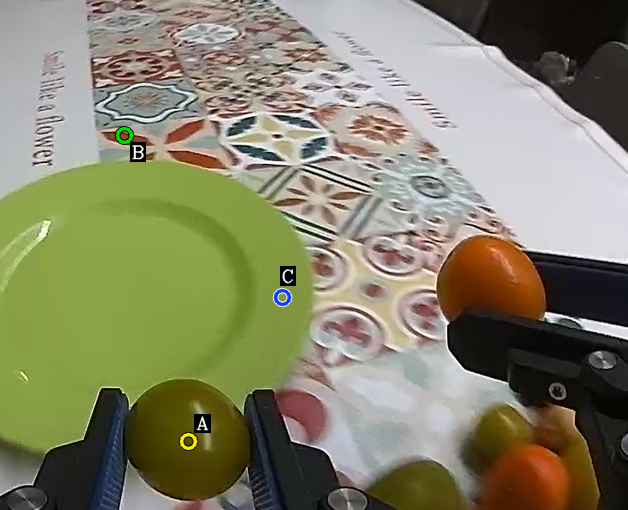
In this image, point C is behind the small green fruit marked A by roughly 7.0 inches.
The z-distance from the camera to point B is 16.0 inches.
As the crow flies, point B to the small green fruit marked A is 14.3 inches.
